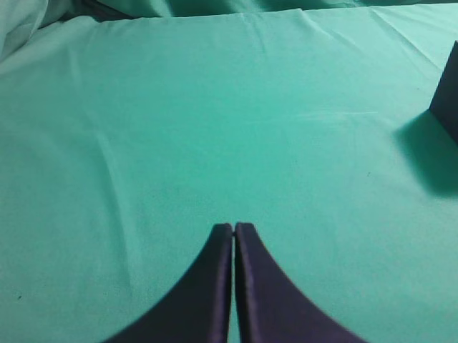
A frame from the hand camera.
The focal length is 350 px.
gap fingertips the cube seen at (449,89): 33.8cm
